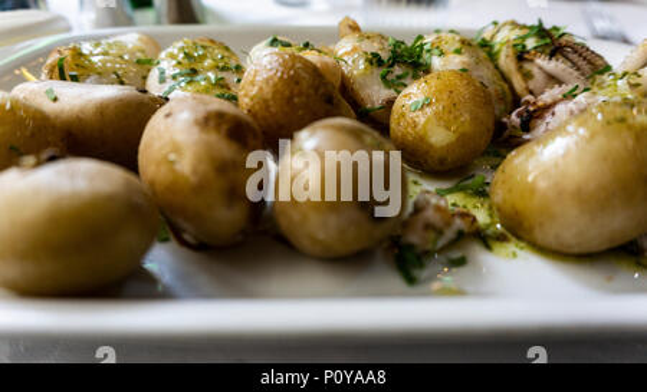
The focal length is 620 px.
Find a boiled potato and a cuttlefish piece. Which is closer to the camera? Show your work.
Boiled potato: at (95, 117), depth ≈ 24.2 cm
Cuttlefish piece: at (539, 56), depth ≈ 31.1 cm
Compare the depths: 24.2 < 31.1
Answer: boiled potato
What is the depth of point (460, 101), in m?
0.264
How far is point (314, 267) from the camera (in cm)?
22.5
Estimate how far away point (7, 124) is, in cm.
22.7
